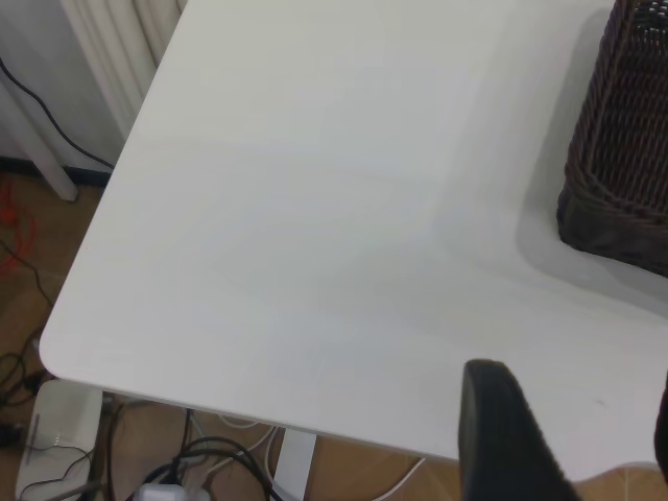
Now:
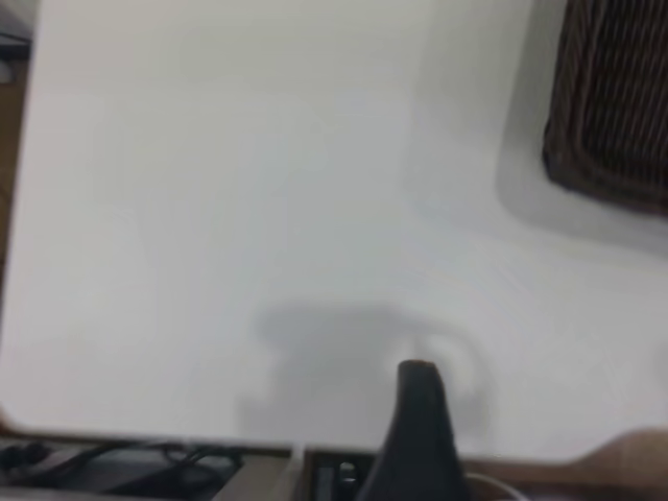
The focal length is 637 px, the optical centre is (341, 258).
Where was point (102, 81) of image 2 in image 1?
[199, 122]
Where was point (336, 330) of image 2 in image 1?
[360, 337]
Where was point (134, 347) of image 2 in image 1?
[174, 326]
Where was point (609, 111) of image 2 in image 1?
[613, 195]
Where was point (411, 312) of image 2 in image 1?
[431, 331]
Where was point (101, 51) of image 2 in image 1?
[203, 102]
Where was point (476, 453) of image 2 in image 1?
hidden
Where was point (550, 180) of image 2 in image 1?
[562, 241]
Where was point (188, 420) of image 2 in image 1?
[209, 398]
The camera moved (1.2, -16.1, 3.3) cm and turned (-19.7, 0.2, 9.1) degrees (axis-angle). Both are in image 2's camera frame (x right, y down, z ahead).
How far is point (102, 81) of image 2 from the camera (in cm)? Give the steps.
Match in image 1: (199, 122)
Lens distortion: small
With the camera's turn undone = (199, 122) rotated by (19.7, -0.2, -9.1) degrees = (135, -105)
Parallax in y = -105 - 81 = -186 px
Pixels from centre = -105 - 258 = -363 px
Depth = (focal length * move down - pixels from centre * move ahead) / parallax = (637 * (-16.1) - (-363) * 3.3) / (-186) = (-10255.7 - (-1197.9)) / (-186) = -9057.8 / (-186) = 48.7 cm
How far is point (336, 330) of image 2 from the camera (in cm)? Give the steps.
Match in image 1: (360, 337)
Lens distortion: small
With the camera's turn undone = (360, 337) rotated by (19.7, -0.2, -9.1) degrees = (353, 112)
Parallax in y = 112 - 330 = -218 px
Pixels from centre = 112 - 258 = -146 px
Depth = (focal length * move down - pixels from centre * move ahead) / parallax = (637 * (-16.1) - (-146) * 3.3) / (-218) = (-10255.7 - (-481.8)) / (-218) = -9773.9 / (-218) = 44.8 cm
